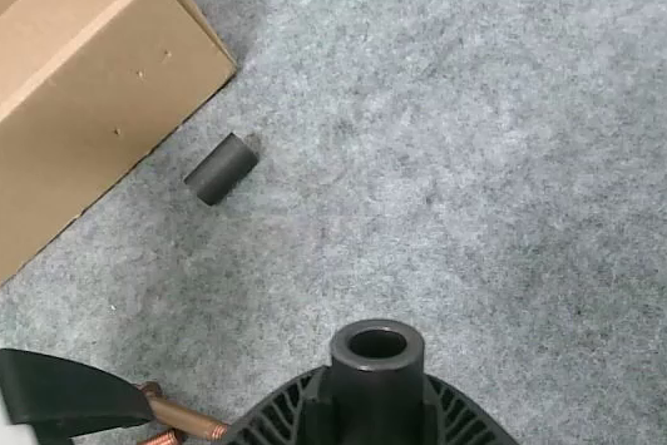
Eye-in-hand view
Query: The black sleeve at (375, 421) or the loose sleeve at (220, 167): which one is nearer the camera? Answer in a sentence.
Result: The black sleeve is in front.
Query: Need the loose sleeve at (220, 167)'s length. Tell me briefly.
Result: around 3.5 cm
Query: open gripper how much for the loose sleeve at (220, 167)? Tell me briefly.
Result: Something like 1.8 cm.
